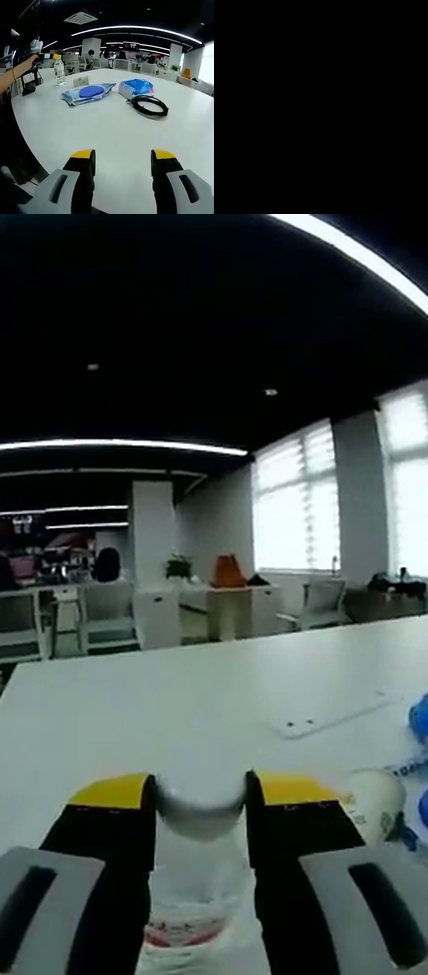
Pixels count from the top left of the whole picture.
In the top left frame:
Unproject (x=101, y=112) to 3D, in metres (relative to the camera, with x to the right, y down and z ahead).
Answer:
(-0.015, 0.015, 0.279)

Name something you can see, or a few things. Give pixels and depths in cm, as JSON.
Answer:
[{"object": "wipes pack", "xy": [87, 93], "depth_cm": 36.1}]

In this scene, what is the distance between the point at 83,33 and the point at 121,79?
6181 mm

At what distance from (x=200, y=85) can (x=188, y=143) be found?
11.638 feet

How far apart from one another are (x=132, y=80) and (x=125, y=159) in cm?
30.8

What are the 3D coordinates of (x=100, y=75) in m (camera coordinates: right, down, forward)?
(-0.061, -0.274, 0.784)

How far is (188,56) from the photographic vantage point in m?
3.581

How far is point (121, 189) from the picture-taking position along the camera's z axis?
0.096 meters

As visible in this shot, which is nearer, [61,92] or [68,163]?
[68,163]

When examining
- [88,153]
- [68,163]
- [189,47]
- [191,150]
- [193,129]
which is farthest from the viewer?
[189,47]

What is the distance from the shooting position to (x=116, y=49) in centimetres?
343.8

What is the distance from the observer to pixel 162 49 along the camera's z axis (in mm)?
4487

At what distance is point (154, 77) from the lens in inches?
36.99

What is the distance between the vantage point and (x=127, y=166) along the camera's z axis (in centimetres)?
13.2

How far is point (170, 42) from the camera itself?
3995mm

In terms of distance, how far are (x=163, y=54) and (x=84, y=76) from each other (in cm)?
649.6

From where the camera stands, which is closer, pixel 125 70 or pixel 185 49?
pixel 125 70

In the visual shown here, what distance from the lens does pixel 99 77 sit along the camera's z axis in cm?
70.3
